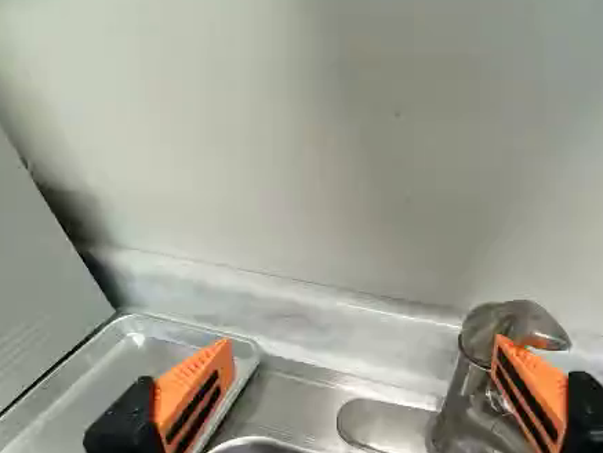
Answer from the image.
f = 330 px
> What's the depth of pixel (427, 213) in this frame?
30.4 cm, roughly.
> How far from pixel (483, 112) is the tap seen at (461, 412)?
roughly 24.1 cm
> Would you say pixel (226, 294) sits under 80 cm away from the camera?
yep
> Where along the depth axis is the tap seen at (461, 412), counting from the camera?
23.7 cm or so.
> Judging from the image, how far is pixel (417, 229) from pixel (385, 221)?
Approximately 3.3 cm.
